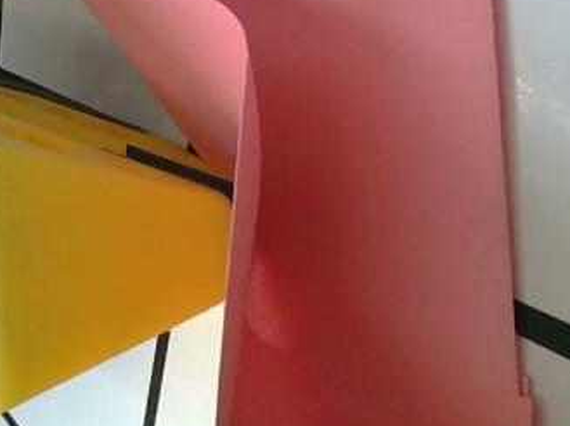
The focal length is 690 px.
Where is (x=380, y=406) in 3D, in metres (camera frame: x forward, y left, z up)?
(0.096, -0.013, -0.027)

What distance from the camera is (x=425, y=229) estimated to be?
9.1 cm

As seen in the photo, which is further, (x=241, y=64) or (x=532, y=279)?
(x=241, y=64)

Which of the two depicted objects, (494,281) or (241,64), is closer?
(494,281)

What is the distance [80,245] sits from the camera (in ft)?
0.266

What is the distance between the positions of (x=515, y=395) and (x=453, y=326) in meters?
0.011

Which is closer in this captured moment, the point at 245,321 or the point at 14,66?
the point at 245,321

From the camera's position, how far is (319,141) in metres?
0.104

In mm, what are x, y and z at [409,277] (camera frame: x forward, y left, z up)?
(93, -17, -9)

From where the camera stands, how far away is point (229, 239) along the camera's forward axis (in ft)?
0.295

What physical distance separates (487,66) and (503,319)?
3.1 cm

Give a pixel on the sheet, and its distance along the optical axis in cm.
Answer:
(376, 154), 9.7 cm

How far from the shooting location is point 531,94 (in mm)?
83

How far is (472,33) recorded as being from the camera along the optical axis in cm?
8.7

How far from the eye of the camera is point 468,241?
0.285ft

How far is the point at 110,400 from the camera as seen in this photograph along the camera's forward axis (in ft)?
0.517

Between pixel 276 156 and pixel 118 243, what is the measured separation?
0.034m

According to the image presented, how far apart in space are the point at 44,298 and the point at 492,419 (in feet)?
0.185
